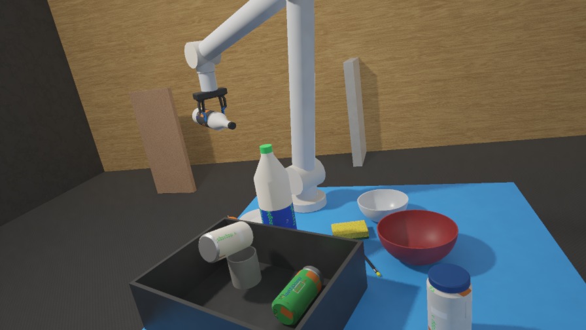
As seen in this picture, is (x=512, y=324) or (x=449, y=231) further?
(x=449, y=231)

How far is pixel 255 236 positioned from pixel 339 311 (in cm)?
32.5

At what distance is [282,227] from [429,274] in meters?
0.369

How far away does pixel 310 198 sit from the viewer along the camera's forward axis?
3.971 feet

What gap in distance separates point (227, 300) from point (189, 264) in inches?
5.19

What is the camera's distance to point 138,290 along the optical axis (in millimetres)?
736

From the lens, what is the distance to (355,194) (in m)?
1.279

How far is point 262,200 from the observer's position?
89.3 centimetres

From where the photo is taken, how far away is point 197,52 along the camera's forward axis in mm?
1377

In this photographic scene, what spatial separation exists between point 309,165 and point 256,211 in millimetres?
248

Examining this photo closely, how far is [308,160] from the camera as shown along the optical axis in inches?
45.61

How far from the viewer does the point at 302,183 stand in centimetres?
115.4

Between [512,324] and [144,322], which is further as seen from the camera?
[144,322]

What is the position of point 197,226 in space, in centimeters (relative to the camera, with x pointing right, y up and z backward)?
(-74.6, -48.1, -279.7)

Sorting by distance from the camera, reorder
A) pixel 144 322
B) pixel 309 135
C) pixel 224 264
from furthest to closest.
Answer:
pixel 309 135, pixel 224 264, pixel 144 322

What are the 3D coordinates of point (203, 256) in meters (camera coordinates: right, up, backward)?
(-0.201, -0.205, -0.808)

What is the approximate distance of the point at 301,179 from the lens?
1.152 metres

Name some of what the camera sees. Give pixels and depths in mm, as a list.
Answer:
- bottle [213, 120]: 1492 mm
- sponge [351, 230]: 1002 mm
- jar [297, 295]: 728 mm
- bowl [382, 203]: 1139 mm
